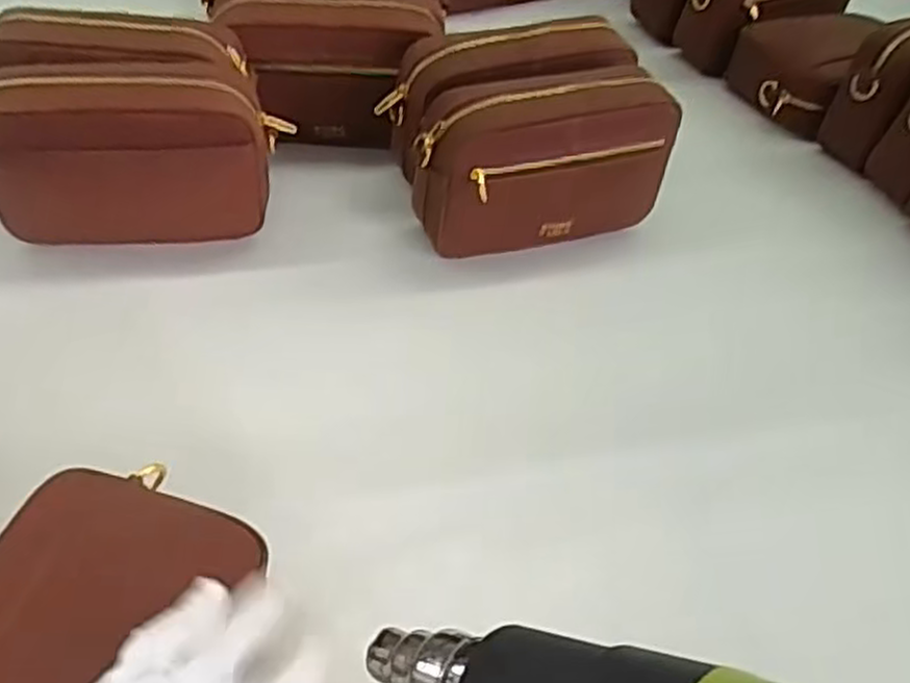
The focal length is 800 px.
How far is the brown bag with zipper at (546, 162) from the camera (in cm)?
60.4
